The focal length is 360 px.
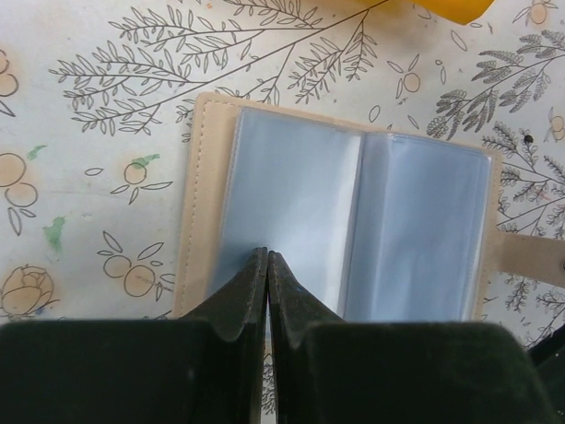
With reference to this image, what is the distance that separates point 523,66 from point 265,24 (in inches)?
5.64

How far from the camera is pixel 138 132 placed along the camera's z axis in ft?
0.446

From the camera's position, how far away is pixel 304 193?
0.155m

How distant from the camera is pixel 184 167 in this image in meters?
0.142

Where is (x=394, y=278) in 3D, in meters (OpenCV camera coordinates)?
(0.051, 0.031, 0.166)

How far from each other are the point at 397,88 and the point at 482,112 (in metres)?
0.053

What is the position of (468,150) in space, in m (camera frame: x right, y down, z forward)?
(0.091, -0.030, 0.178)

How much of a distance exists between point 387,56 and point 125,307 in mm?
158

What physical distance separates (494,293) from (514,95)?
0.353 feet

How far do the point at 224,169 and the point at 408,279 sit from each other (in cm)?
9.8

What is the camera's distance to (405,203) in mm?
165

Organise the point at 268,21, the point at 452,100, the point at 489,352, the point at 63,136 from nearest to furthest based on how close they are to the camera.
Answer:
the point at 489,352 → the point at 63,136 → the point at 268,21 → the point at 452,100

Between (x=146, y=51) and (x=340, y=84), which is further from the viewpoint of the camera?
(x=340, y=84)

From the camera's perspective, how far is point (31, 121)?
0.124m

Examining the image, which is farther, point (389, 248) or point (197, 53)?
point (389, 248)

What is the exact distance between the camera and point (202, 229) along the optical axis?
14.6 centimetres

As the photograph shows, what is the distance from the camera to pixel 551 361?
22.5 cm

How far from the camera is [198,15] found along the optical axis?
14.0cm

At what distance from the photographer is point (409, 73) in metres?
0.173

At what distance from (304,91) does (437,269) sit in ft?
0.343

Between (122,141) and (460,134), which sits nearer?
(122,141)

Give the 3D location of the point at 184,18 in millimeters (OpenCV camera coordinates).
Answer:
(-38, -75, 138)

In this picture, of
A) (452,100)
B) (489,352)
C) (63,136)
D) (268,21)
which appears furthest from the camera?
(452,100)
